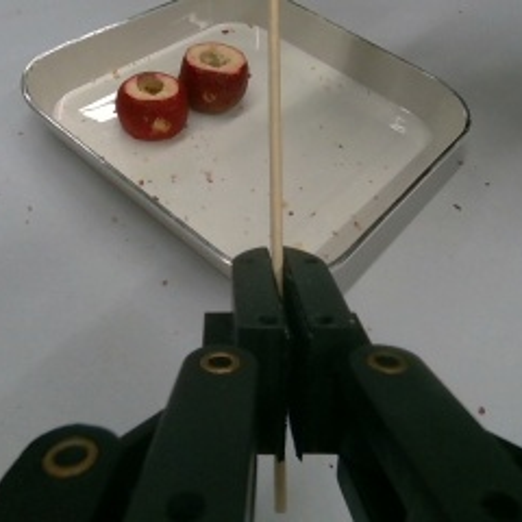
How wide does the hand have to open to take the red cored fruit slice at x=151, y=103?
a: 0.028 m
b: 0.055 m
a
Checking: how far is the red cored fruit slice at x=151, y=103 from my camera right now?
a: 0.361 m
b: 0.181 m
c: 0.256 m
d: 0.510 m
b
